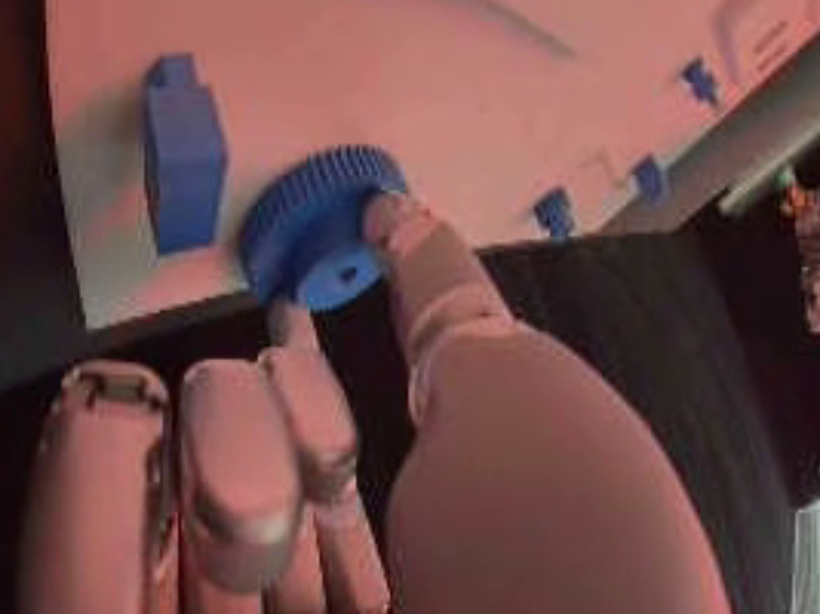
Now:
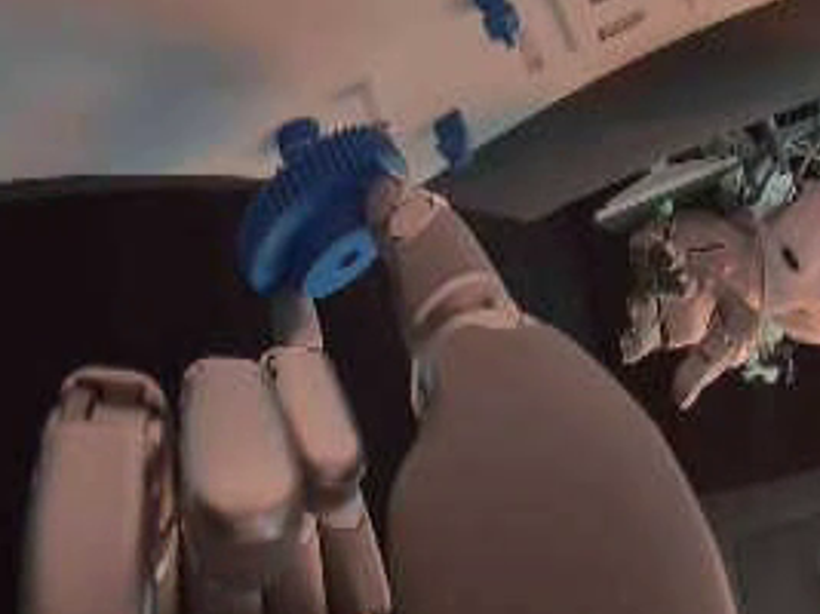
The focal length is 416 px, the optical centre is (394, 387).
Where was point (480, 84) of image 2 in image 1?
[674, 131]
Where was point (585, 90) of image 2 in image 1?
[737, 107]
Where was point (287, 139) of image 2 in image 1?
[552, 207]
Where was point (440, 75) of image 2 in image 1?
[649, 132]
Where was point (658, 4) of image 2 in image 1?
[794, 32]
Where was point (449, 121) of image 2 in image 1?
[646, 164]
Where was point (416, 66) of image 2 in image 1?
[637, 131]
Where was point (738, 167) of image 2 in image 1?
out of view
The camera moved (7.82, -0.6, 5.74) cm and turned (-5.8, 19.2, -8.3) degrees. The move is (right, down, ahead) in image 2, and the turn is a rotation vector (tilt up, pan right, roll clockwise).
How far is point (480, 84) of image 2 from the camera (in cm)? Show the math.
In image 1: (674, 131)
Lens distortion: too large to triangulate
Depth by eye ≈ 20.6 cm
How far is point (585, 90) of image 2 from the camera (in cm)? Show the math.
In image 1: (737, 107)
Lens distortion: too large to triangulate
Depth by eye ≈ 24.7 cm
